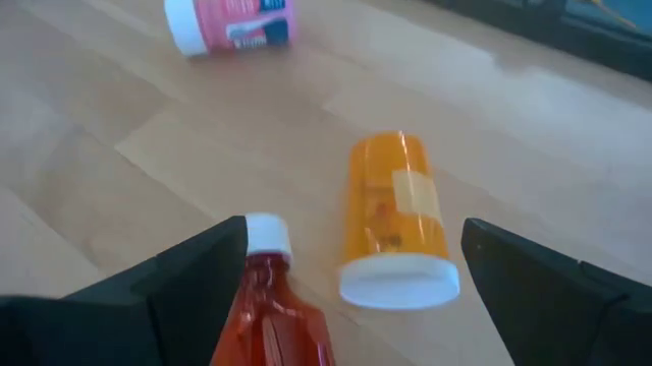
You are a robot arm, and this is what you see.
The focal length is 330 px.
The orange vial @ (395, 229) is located 2 cm from the end effector's fingertips.
